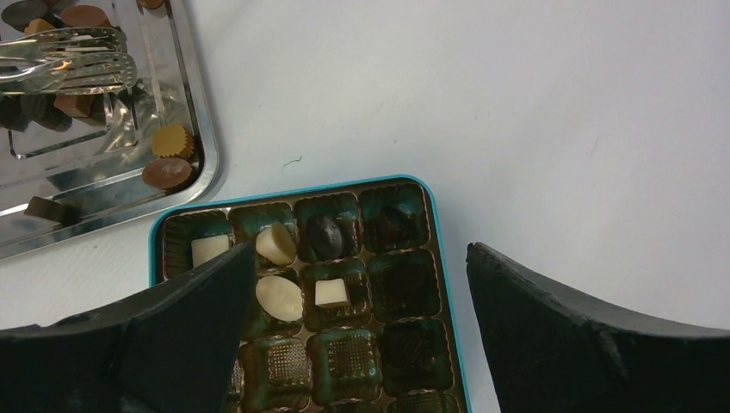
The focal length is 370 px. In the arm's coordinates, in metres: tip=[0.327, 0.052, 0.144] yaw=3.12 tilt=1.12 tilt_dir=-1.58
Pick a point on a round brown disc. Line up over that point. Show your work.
Round brown disc: pixel (79, 16)
Where the gripper would land: (364, 267)
Error right in the image ≈ -0.246 m
Error up in the image ≈ 0.215 m
Image right, in the arm's axes = (cos(yaw), sin(yaw)) = (cos(3.12), sin(3.12)) = (-1.000, 0.022)
Image up, in the arm's axes = (-sin(yaw), cos(yaw)) = (-0.022, -1.000)
Move = error right · image right + error up · image up = -0.246 · (-1.000, 0.022) + 0.215 · (-0.022, -1.000) = (0.241, -0.220) m
New position = tip + move = (0.327, 0.052) + (0.241, -0.220) = (0.568, -0.168) m
Length of the move = √(0.241² + (-0.220)²) = 0.326 m
Lined up before the move (within 0.02 m)? 0.326 ≥ 0.02, so no
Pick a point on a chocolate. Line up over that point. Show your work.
Chocolate: pixel (325, 238)
Where the gripper would land: (364, 267)
Error right in the image ≈ -0.026 m
Error up in the image ≈ 0.020 m
Image right, in the arm's axes = (cos(yaw), sin(yaw)) = (cos(3.12), sin(3.12)) = (-1.000, 0.022)
Image up, in the arm's axes = (-sin(yaw), cos(yaw)) = (-0.022, -1.000)
Move = error right · image right + error up · image up = -0.026 · (-1.000, 0.022) + 0.020 · (-0.022, -1.000) = (0.026, -0.021) m
New position = tip + move = (0.327, 0.052) + (0.026, -0.021) = (0.353, 0.031) m
Length of the move = √(0.026² + (-0.021)²) = 0.033 m
Lined up before the move (within 0.02 m)? 0.033 ≥ 0.02, so no
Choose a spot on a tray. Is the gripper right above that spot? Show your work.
Tray: pixel (74, 167)
Where the gripper would land: (364, 267)
Error right in the image ≈ -0.243 m
Error up in the image ≈ 0.085 m
Image right, in the arm's axes = (cos(yaw), sin(yaw)) = (cos(3.12), sin(3.12)) = (-1.000, 0.022)
Image up, in the arm's axes = (-sin(yaw), cos(yaw)) = (-0.022, -1.000)
Move = error right · image right + error up · image up = -0.243 · (-1.000, 0.022) + 0.085 · (-0.022, -1.000) = (0.241, -0.090) m
New position = tip + move = (0.327, 0.052) + (0.241, -0.090) = (0.568, -0.038) m
Length of the move = √(0.241² + (-0.090)²) = 0.257 m
Lined up (within 0.02 m)? 0.257 ≥ 0.02, so no
